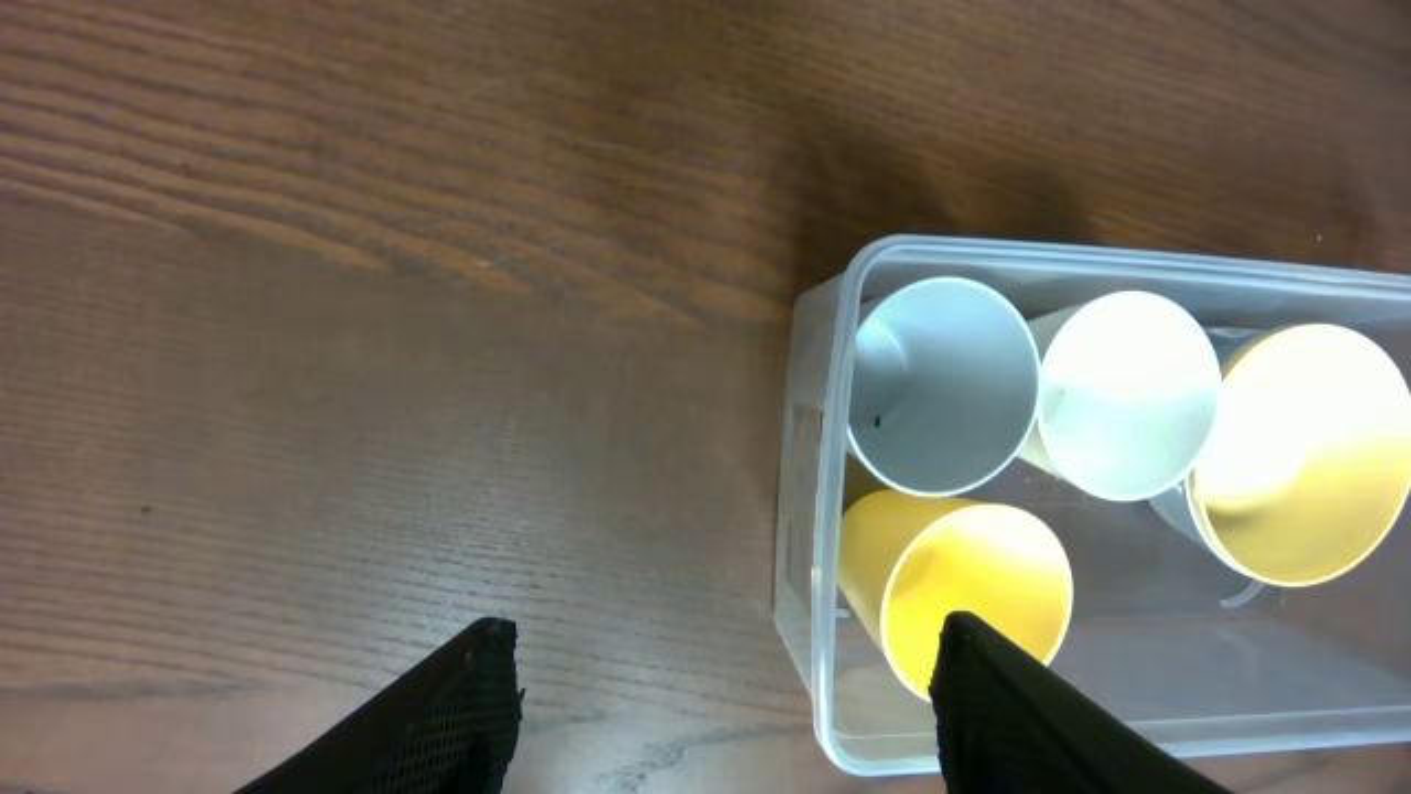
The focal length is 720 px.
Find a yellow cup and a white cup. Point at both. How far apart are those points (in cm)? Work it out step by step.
Yellow cup: pixel (953, 570), depth ~ 30.9 cm
White cup: pixel (949, 356), depth ~ 30.1 cm
Difference across the image ~ 9.2 cm
Depth difference = 30.9 - 30.1 = 0.8 cm
Straight-line distance = sqrt(difference across the image**2 + depth difference**2) = sqrt(9.2**2 + 0.8**2) = 9.2 cm
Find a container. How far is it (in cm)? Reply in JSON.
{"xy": [1237, 669], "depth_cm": 36.5}
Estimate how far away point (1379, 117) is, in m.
0.39
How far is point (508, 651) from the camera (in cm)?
9.4
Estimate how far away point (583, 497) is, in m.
0.32
